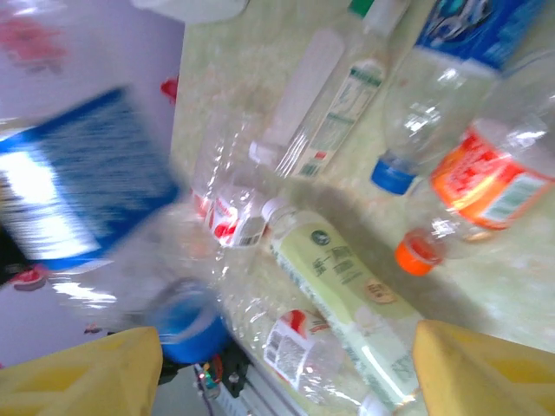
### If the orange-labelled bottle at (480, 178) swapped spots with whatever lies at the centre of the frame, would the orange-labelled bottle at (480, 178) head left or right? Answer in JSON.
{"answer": "left"}

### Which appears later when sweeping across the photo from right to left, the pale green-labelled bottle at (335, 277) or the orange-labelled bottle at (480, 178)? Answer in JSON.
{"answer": "the pale green-labelled bottle"}

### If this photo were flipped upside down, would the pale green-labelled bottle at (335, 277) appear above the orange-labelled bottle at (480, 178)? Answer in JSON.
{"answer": "yes"}

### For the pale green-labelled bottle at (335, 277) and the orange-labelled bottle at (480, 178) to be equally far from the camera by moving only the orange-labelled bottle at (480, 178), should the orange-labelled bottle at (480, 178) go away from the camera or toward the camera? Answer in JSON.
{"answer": "away from the camera"}

